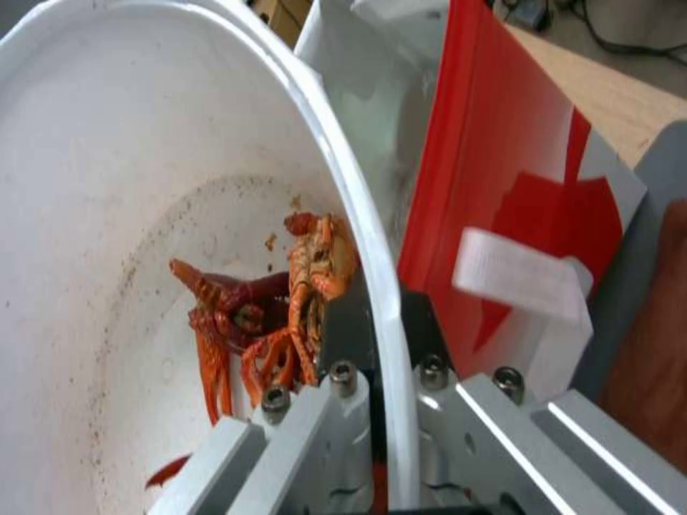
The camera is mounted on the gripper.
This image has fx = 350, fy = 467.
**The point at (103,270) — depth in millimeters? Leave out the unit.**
214

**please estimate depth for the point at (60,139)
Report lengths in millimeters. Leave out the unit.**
187

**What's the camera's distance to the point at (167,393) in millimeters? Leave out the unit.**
209

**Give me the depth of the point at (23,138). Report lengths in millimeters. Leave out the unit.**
181

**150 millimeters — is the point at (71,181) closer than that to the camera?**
no

